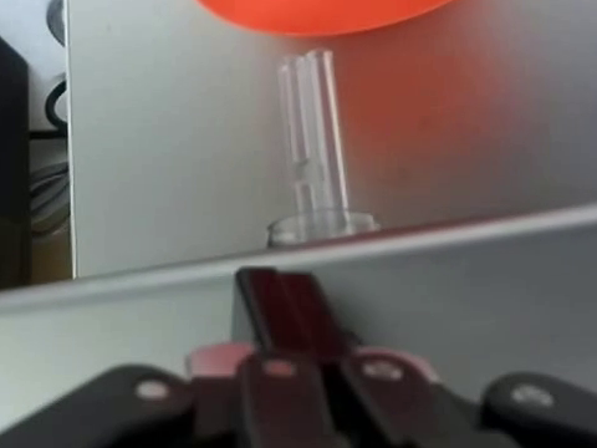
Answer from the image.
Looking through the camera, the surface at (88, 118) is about 31 centimeters away.
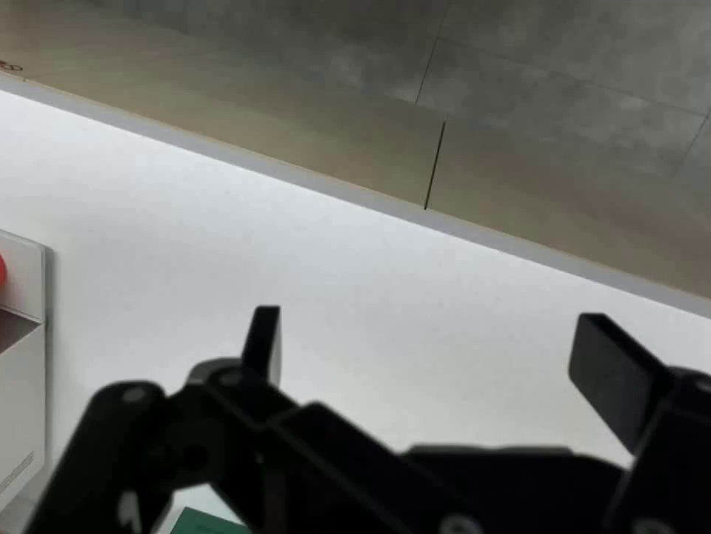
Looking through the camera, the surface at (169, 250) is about 55 centimeters away.
